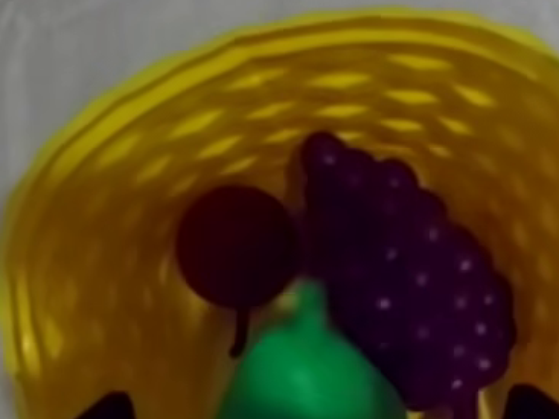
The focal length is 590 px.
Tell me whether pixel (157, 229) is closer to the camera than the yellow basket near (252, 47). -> no
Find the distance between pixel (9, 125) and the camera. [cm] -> 32 cm
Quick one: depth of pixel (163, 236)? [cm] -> 25 cm
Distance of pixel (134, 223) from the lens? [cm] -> 24 cm
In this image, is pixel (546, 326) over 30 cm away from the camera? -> no
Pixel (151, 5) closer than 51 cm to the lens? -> yes
